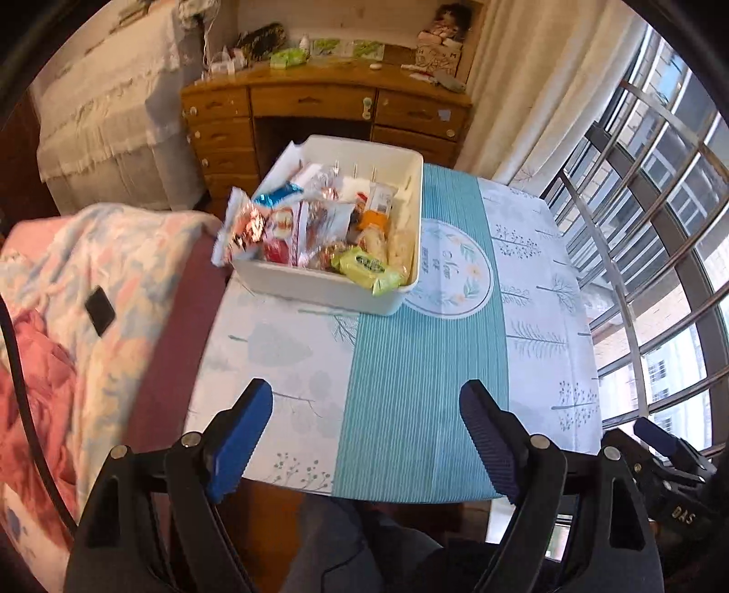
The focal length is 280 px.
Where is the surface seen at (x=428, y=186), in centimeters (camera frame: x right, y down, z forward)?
(13.9, -26.0, 54.6)

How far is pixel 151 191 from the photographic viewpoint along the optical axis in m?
1.067

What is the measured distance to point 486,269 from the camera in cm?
45.5

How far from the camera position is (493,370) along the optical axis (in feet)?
1.208

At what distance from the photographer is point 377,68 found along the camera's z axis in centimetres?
84.1

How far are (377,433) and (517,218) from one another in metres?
0.536

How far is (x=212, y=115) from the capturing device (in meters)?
0.846

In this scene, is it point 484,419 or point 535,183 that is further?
point 535,183

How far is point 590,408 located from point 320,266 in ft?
1.644

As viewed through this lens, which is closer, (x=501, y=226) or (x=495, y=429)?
(x=495, y=429)

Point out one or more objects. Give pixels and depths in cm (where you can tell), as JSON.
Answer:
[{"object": "lime green packet", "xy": [367, 267], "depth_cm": 30.1}, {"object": "orange wrapper", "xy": [374, 219]}, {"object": "white rectangular plastic bin", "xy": [319, 285], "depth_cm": 33.7}, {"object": "blue foil wrapper", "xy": [278, 194], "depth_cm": 36.3}]

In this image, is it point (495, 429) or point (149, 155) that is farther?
point (149, 155)

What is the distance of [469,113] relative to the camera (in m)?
0.782

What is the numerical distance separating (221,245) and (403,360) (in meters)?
0.269

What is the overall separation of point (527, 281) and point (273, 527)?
103.3cm

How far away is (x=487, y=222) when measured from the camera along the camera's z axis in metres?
0.516

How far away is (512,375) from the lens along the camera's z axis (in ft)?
1.205

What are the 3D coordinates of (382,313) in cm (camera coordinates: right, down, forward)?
(2.6, 0.5, 38.2)
